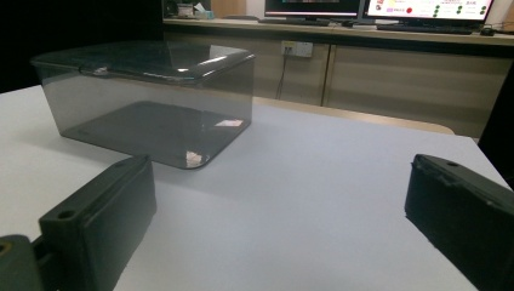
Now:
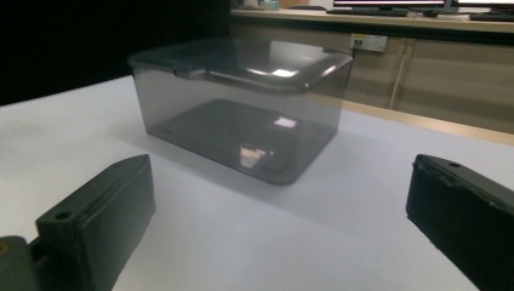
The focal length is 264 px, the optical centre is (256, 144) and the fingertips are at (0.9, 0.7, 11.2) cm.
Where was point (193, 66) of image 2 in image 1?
[98, 64]
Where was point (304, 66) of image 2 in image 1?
[206, 60]
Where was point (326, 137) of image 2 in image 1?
[240, 127]
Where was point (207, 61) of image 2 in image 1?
[114, 59]
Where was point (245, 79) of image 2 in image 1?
[146, 73]
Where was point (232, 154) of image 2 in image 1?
[147, 147]
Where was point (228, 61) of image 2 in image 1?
[134, 58]
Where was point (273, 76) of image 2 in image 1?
[173, 69]
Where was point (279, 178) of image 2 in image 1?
[190, 164]
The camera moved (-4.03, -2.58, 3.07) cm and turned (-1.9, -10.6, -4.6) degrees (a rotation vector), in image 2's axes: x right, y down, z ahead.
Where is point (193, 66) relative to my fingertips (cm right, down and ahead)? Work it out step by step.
In image 1: (98, 64)
Lens distortion: small
Without the rotation = (98, 64) rotated by (1.9, 10.6, 4.6) degrees = (164, 52)
Parallax in x = 164 − 193 = -29 px
Pixels from centre = 164 − 256 = -92 px
Depth = (focal length × move right − pixels from centre × move ahead) / parallax = (264 × (-4.03) − (-92) × 3.07) / (-29) = (-1063.92 − (-282.44)) / (-29) = -781.48 / (-29) = 26.9 cm
Right of the camera = (x − centre x) × depth / focal length = (193 − 256) × 26.9 / 264 = -6.4 cm
Down from the camera = (y − centre y) × depth / focal length = (66 − 144) × 26.9 / 264 = -7.9 cm
From the fingertips = (right, down, depth) − fingertips = (-6.4, -7.9, 26.9) − (0.9, 0.7, 11.2) = (-7.3, -8.6, 15.7) cm
Between the fingers? no
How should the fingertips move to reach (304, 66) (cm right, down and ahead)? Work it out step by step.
In image 1: (206, 60)
Lens distortion: small
Without the rotation = (206, 60) rotated by (1.9, 10.6, 4.6) degrees = (262, 50)
Parallax in x = 262 − 304 = -42 px
Pixels from centre = 262 − 256 = 6 px
Depth = (focal length × move right − pixels from centre × move ahead) / parallax = (264 × (-4.03) − 6 × 3.07) / (-42) = (-1063.92 − 18.42) / (-42) = -1082.34 / (-42) = 25.8 cm
Right of the camera = (x − centre x) × depth / focal length = (304 − 256) × 25.8 / 264 = 4.7 cm
Down from the camera = (y − centre y) × depth / focal length = (66 − 144) × 25.8 / 264 = -7.6 cm
From the fingertips = (right, down, depth) − fingertips = (4.7, -7.6, 25.8) − (0.9, 0.7, 11.2) = (3.8, -8.3, 14.6) cm
Between the fingers? no
